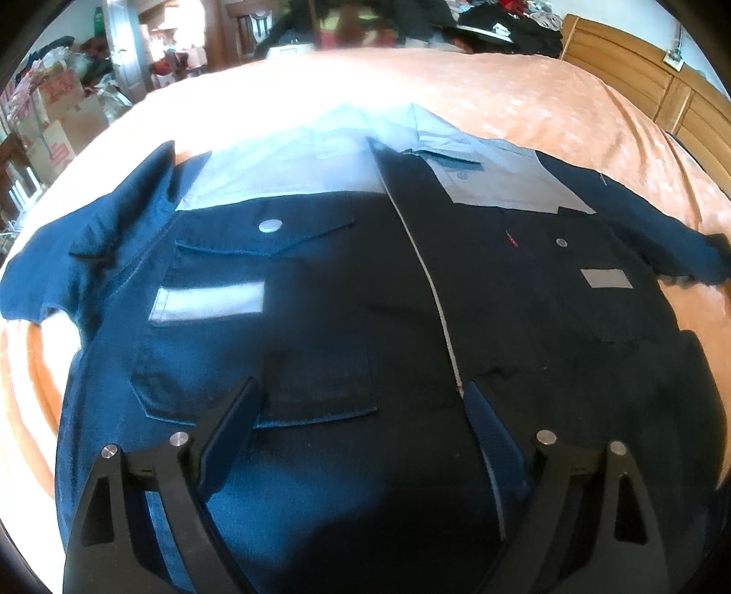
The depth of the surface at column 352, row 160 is 0.25 meters.
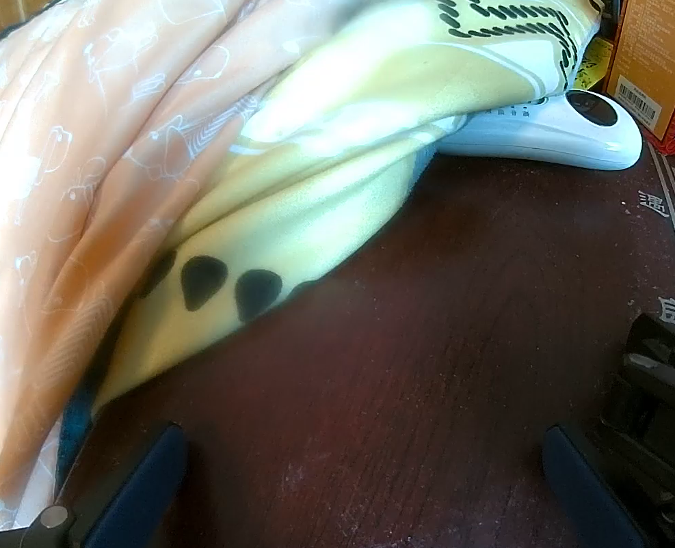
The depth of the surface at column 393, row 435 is 0.08 meters.
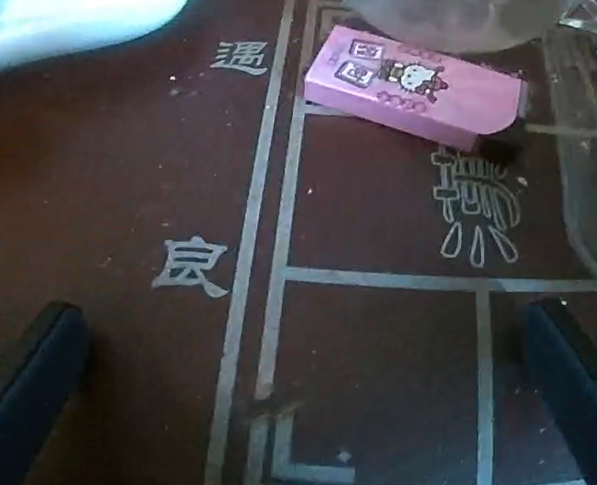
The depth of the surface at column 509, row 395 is 0.11 meters.
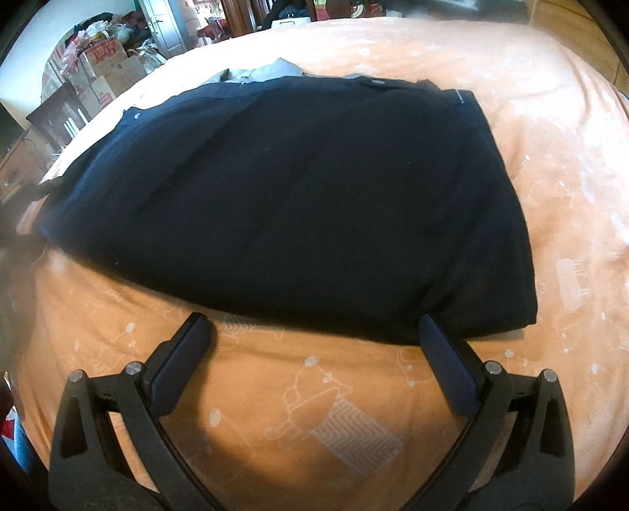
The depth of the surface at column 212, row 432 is 0.08 meters.
